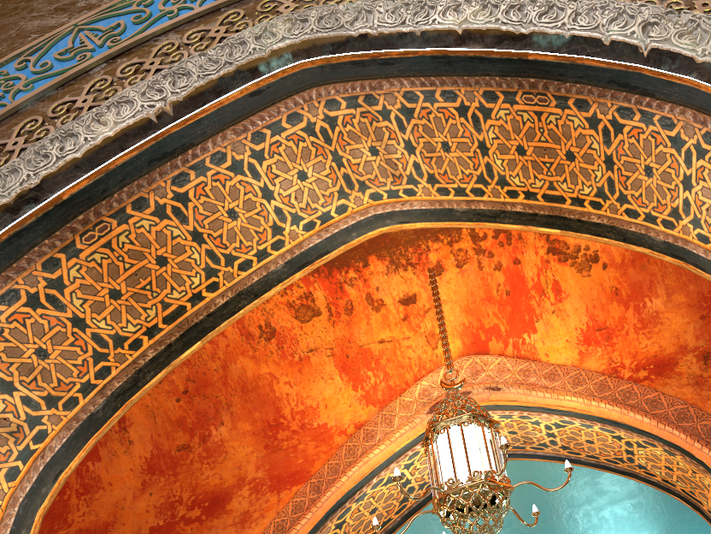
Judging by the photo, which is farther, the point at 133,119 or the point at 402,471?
the point at 402,471

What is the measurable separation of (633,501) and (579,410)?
11.0 feet

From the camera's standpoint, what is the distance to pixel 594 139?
3.21 m

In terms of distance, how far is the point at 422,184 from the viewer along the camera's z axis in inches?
156

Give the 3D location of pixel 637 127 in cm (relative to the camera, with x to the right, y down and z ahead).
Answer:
(118, -61, 300)

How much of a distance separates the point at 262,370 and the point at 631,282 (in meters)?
3.06

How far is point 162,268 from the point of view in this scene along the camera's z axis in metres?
3.87

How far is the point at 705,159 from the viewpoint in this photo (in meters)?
2.83

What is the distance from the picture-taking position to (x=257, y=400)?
6.20 metres

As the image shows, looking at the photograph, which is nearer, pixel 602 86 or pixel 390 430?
pixel 602 86

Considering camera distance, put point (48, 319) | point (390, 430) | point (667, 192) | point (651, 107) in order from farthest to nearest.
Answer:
1. point (390, 430)
2. point (48, 319)
3. point (667, 192)
4. point (651, 107)

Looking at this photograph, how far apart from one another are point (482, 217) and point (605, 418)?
2262mm

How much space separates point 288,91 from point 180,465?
374 cm

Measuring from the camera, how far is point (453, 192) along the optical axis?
3941 millimetres

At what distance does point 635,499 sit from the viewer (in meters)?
7.80

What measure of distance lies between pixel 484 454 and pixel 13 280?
2503 millimetres

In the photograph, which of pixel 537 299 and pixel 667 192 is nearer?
pixel 667 192

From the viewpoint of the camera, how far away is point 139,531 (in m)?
6.09

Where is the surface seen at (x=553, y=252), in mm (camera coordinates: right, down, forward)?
(1542, -127, 5647)

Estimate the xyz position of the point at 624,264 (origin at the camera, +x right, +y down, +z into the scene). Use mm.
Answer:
(2122, -39, 5579)

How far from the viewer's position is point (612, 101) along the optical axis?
118 inches

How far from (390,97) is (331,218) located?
2.74ft

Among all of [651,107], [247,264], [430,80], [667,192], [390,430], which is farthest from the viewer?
[390,430]
